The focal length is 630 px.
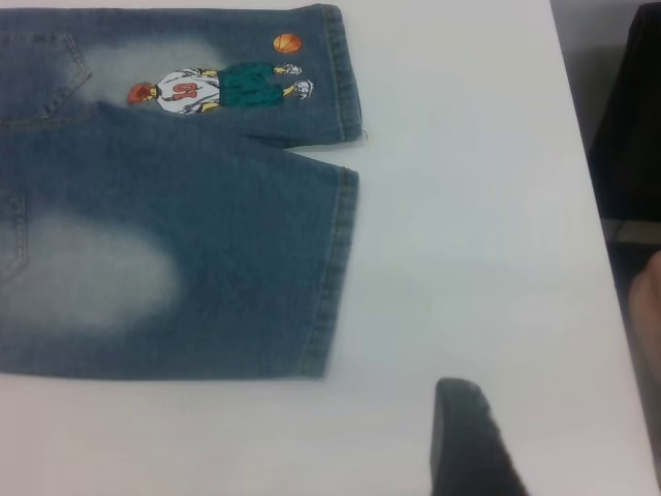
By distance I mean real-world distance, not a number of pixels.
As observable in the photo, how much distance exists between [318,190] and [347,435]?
8.01 inches

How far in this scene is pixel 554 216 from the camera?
0.510 meters

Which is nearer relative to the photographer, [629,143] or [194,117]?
[194,117]

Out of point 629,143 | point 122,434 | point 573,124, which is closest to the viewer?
point 122,434

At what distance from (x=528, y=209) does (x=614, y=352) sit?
0.132 meters

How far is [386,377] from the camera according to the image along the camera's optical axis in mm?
433

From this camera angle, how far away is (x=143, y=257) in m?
0.489

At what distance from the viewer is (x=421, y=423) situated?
416mm

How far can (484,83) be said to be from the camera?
1.953ft

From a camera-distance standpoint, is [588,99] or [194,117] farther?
[588,99]

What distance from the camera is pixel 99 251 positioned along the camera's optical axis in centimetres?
49.3

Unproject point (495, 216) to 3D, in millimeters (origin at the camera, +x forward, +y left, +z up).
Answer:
(509, -138, 30)

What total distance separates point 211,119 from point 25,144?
0.531 ft

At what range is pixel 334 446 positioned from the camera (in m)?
0.407

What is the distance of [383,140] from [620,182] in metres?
0.710

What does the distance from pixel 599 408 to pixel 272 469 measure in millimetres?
220

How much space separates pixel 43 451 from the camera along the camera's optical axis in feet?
1.340

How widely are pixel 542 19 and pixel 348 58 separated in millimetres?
208

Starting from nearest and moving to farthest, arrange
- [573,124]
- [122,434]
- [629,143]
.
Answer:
[122,434]
[573,124]
[629,143]

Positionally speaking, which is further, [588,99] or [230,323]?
[588,99]

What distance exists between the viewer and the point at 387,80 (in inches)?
23.60

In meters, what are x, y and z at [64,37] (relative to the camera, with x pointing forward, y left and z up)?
(0.641, 0.263, 0.218)

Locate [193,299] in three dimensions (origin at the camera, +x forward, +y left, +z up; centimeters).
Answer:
(46.7, 9.7, -3.4)
